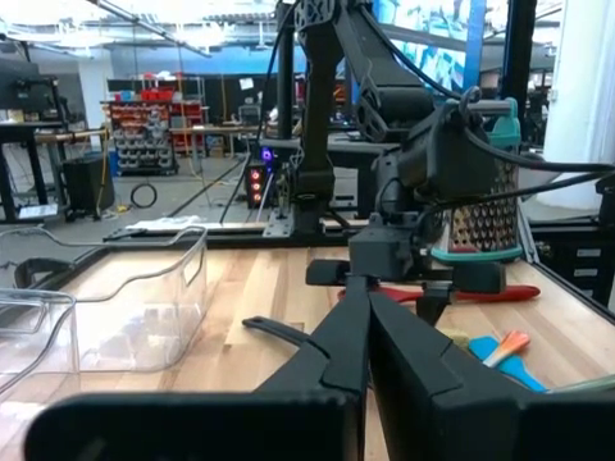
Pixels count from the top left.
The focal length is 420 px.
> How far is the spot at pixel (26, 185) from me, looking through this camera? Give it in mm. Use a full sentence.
From where the picture was taken, the spot at pixel (26, 185) is about 3609 mm away.
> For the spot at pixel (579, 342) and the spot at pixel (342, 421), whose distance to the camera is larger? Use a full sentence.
Between the spot at pixel (579, 342) and the spot at pixel (342, 421), the greater distance from the camera belongs to the spot at pixel (579, 342).
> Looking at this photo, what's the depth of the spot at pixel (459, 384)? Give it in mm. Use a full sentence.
From the viewpoint of this photo, the spot at pixel (459, 384) is 59 mm away.
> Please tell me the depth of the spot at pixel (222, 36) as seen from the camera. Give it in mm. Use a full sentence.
The range from the camera to the spot at pixel (222, 36) is 4189 mm.
